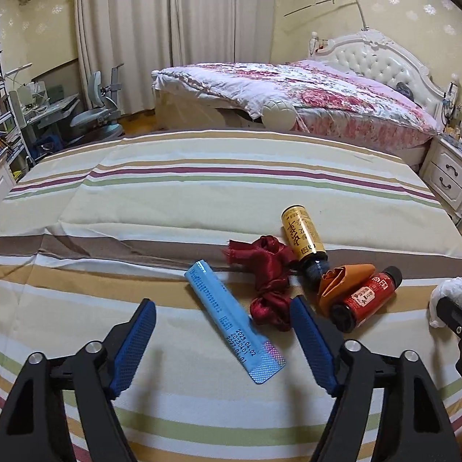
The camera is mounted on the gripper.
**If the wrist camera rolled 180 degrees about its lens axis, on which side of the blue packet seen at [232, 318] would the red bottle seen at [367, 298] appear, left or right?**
Left.

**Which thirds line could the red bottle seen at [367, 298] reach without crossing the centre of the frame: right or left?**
Right.

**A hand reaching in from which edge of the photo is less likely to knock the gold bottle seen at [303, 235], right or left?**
Left.

